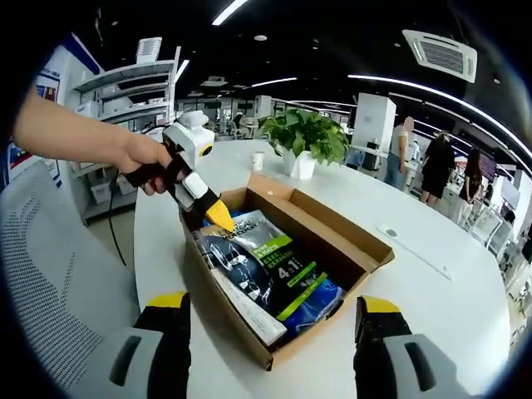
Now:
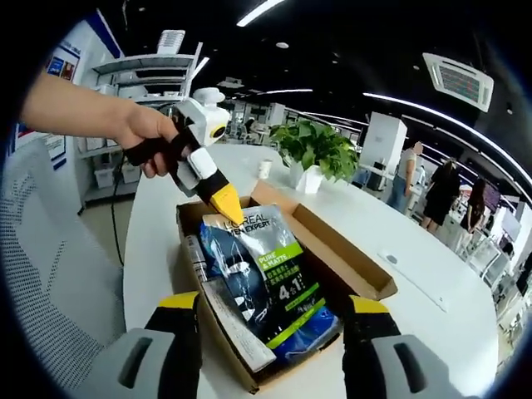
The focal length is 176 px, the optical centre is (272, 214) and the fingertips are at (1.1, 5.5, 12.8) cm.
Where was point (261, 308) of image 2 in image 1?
[265, 288]
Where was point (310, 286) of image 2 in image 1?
[307, 264]
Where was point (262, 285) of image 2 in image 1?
[261, 269]
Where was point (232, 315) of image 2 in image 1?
[240, 295]
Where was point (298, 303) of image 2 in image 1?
[299, 280]
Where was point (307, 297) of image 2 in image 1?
[307, 273]
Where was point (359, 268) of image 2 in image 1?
[359, 243]
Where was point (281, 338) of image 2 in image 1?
[289, 311]
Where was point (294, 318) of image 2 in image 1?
[299, 292]
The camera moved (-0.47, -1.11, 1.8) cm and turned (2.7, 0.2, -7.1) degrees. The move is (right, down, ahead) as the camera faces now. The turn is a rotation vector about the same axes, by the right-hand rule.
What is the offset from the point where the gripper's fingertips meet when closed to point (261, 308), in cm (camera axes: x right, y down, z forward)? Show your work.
In image 1: (265, 288)
Lens distortion: too large to triangulate
Estimated depth ≈ 16.7 cm
Right of the camera ≈ -1.2 cm
Down from the camera ≈ 10.0 cm
Offset = (right, down, depth) - fingertips = (-1.2, 10.0, 16.7) - (1.1, 5.5, 12.8) = (-2.3, 4.5, 3.9) cm
Between the fingers? no
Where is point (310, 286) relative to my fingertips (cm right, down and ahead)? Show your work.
In image 1: (307, 264)
Lens distortion: too large to triangulate
Estimated depth ≈ 20.8 cm
Right of the camera ≈ 4.8 cm
Down from the camera ≈ 9.2 cm
Offset = (right, down, depth) - fingertips = (4.8, 9.2, 20.8) - (1.1, 5.5, 12.8) = (3.7, 3.7, 8.0) cm
Between the fingers? no
